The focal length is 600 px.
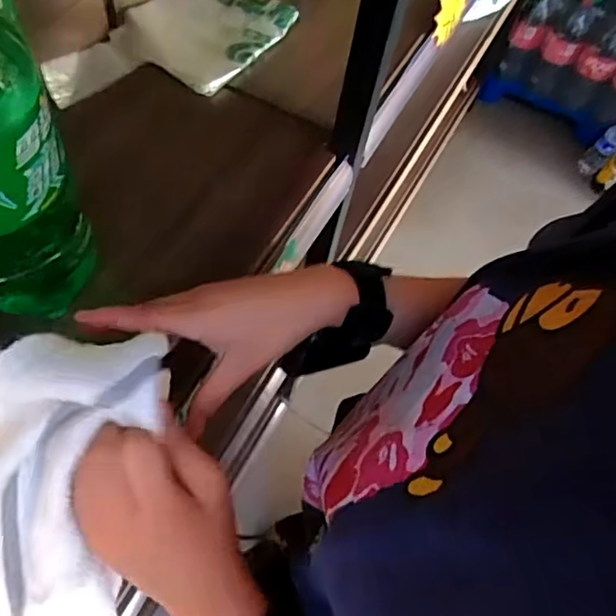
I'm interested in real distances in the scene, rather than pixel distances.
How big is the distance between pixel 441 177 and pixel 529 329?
1657 mm

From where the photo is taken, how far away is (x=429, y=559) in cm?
22.9

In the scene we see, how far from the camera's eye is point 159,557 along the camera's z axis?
0.34 meters

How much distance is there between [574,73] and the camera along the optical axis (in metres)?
1.62

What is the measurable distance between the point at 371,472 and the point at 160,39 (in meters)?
0.55

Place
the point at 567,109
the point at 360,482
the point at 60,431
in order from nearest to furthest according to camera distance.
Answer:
the point at 360,482 < the point at 60,431 < the point at 567,109

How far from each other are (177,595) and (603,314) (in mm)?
266

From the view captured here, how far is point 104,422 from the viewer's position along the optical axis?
32.8cm

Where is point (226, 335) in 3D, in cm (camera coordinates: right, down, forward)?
(-5.4, 1.8, 39.2)

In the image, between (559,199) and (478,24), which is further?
(559,199)

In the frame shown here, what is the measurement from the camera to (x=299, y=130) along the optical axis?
0.61m

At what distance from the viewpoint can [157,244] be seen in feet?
1.78

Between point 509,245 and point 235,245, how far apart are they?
1.49 metres

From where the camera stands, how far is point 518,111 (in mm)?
1796

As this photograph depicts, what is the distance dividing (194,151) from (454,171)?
137.1cm

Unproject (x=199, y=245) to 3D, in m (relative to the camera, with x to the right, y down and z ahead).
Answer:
(-0.101, -0.059, 0.546)

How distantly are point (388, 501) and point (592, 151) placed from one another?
1787 mm

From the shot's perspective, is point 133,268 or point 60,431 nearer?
point 60,431

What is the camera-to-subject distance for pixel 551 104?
5.873 ft

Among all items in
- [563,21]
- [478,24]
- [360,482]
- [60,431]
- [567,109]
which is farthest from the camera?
[567,109]

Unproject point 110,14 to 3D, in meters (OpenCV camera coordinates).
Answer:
(-0.218, -0.325, 0.623)

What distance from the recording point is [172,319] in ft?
1.25

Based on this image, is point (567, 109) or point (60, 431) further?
point (567, 109)
